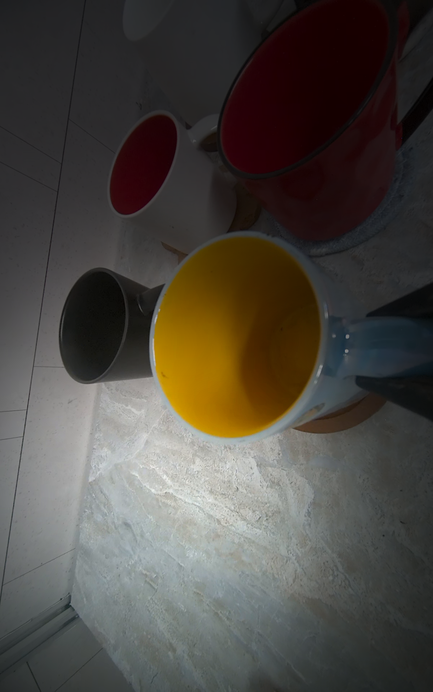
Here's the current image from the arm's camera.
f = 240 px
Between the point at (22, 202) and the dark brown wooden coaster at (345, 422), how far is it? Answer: 0.420 metres
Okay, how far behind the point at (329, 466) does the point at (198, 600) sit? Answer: 0.058 metres
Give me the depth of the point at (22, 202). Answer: 0.302 metres
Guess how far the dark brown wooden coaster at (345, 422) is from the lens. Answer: 0.181 metres
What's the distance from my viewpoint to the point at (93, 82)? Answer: 0.341 metres
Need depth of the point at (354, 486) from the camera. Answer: 0.184 metres
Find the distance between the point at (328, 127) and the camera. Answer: 0.186 metres
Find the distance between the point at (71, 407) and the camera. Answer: 0.378 metres
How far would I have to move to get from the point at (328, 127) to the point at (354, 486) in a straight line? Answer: 0.276 metres
